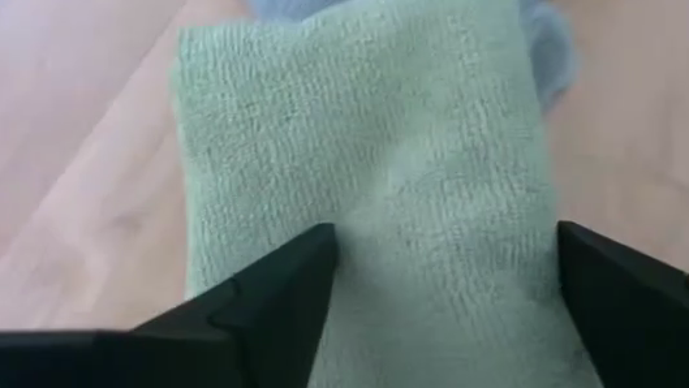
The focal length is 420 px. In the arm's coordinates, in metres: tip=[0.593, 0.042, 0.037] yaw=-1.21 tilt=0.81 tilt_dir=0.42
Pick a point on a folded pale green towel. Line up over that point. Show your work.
Folded pale green towel: pixel (380, 167)
Spot straight below the gripper: (447, 243)
Offset right in the image ≈ -0.017 m
Offset up in the image ≈ 0.018 m
Image right, in the arm's axes = (cos(yaw), sin(yaw)) = (cos(-1.21), sin(-1.21)) = (0.353, -0.936)
Image up, in the arm's axes = (-sin(yaw), cos(yaw)) = (0.936, 0.353)
Move = offset right × image right + offset up × image up = -0.017 × (0.353, -0.936) + 0.018 × (0.936, 0.353) = (0.011, 0.022) m
New position = tip + move = (0.593, 0.042) + (0.011, 0.022) = (0.604, 0.064) m
Length of the move = √(0.011² + 0.022²) = 0.025 m
Already lined up (within 0.02 m)? 0.025 ≥ 0.02, so no
